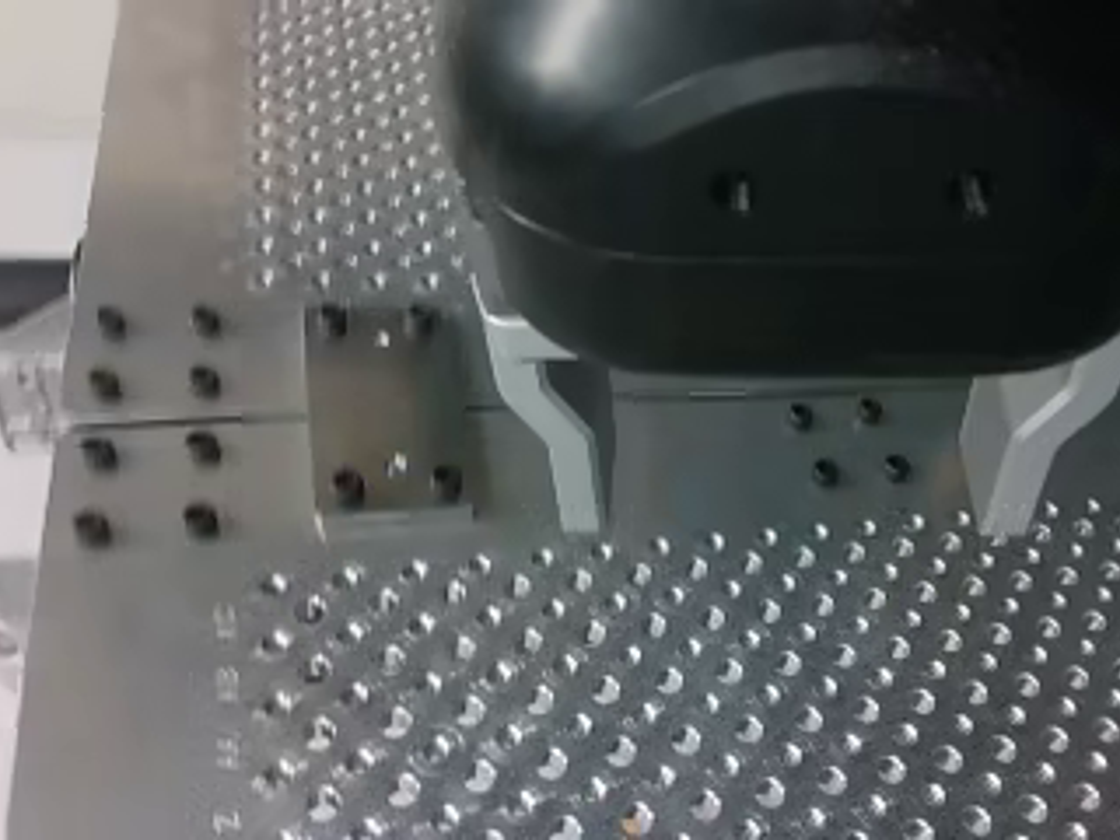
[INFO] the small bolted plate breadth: 2 inches.
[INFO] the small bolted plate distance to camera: 14 inches.
